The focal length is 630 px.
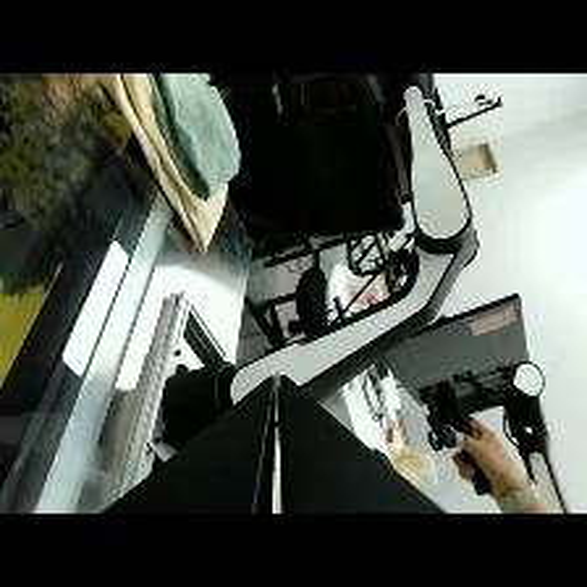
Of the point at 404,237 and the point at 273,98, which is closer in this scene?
the point at 273,98

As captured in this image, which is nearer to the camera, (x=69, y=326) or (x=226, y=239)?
(x=69, y=326)

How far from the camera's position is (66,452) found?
1.887ft

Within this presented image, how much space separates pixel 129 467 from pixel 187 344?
237 millimetres

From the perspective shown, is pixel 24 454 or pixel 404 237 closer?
pixel 24 454

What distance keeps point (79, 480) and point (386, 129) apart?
1191 mm

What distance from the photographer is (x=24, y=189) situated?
2.003ft

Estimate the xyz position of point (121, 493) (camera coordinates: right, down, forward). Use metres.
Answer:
(-0.151, 0.190, 0.626)

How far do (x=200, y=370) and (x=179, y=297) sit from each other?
153 millimetres

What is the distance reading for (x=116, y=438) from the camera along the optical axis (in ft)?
2.145

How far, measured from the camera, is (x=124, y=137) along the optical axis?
2.714 feet

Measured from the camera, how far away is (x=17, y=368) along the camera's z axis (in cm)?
54.5

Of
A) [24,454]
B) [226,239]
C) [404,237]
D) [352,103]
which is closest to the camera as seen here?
[24,454]

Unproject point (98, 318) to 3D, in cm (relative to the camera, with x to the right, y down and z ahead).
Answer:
(-18.8, 1.6, 67.5)

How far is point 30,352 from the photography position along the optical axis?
0.566 m

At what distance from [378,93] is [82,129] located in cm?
96.3

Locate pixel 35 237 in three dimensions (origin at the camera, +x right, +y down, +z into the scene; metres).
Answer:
(-0.231, -0.064, 0.609)

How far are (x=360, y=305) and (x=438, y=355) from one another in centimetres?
41.1

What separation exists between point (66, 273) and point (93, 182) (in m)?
0.140

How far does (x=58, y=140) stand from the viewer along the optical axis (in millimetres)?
684

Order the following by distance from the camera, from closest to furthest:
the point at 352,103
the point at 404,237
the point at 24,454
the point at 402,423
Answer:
the point at 24,454
the point at 352,103
the point at 402,423
the point at 404,237

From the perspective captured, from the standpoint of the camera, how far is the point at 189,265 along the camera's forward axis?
92.8 cm

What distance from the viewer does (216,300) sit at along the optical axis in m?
0.991
